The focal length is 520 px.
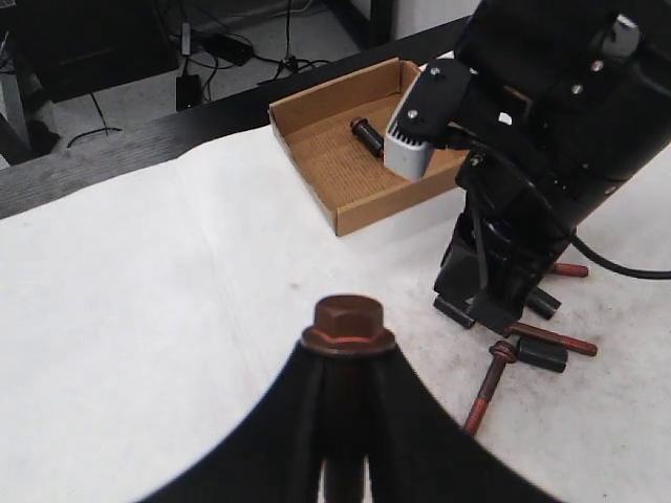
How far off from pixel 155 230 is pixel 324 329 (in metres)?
0.40

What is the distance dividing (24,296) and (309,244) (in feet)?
0.80

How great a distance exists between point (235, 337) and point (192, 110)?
0.28 m

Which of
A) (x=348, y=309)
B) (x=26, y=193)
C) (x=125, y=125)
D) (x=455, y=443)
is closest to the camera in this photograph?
(x=455, y=443)

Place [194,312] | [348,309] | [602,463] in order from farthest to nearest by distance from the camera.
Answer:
1. [194,312]
2. [602,463]
3. [348,309]

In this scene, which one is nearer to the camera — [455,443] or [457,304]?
[455,443]

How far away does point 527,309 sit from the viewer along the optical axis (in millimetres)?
418

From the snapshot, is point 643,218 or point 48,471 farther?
point 643,218

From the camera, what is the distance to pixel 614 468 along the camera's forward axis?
1.148ft

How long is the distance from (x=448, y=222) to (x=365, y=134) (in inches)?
4.85

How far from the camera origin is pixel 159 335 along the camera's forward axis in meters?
0.41

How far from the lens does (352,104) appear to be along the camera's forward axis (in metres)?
0.55

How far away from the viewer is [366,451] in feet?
0.36

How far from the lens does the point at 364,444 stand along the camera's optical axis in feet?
0.36

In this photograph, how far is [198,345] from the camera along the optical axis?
40.8cm

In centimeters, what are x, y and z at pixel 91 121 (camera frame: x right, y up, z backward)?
(-74.0, 32.7, -157.9)

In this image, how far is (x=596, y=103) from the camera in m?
0.24

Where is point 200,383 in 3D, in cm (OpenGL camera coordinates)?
(-10.2, -11.6, -39.1)

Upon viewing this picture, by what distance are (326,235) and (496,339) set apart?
0.17 m

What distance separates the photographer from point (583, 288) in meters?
0.43

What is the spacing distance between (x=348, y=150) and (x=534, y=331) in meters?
0.24

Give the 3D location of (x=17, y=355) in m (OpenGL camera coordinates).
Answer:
(-0.249, -0.099, -0.408)
